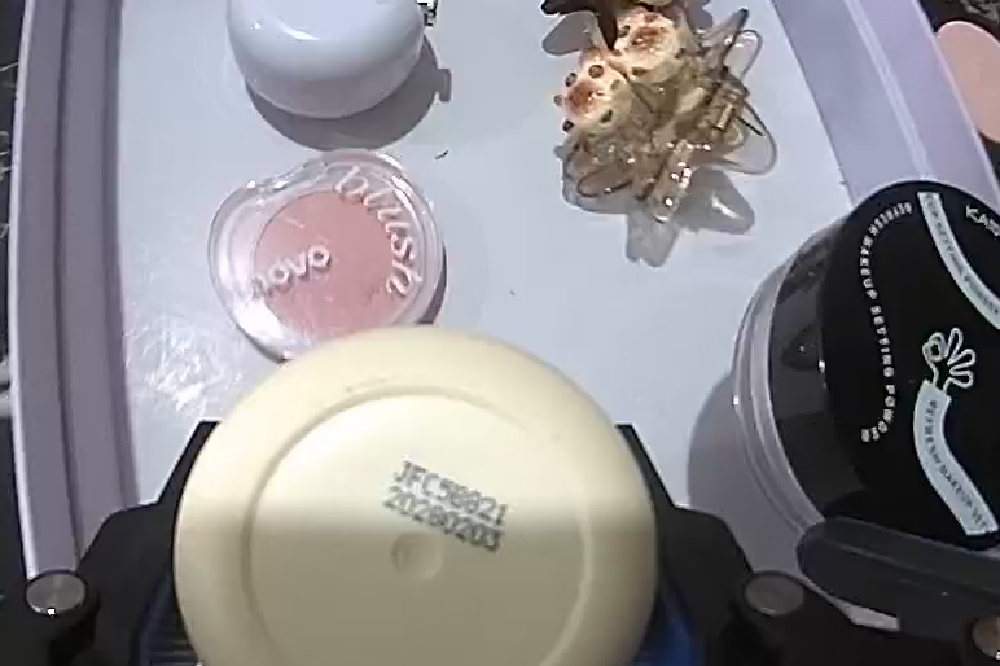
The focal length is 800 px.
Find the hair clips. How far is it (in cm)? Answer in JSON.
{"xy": [652, 66], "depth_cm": 17.8}
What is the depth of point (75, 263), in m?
0.159
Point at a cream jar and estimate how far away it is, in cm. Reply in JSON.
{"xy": [417, 561], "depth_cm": 7.6}
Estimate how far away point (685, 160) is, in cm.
18.4
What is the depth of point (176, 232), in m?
0.194
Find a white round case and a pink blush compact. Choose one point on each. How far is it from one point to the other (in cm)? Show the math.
White round case: pixel (328, 31), depth ≈ 17.6 cm
Pink blush compact: pixel (328, 252), depth ≈ 18.9 cm
Gap in the image plane ≈ 5.0 cm
Depth gap = 18.9 - 17.6 = 1.3 cm
Total distance = √(gap in the image plane² + depth gap²) = √(5.0² + 1.3²) = 5.2 cm
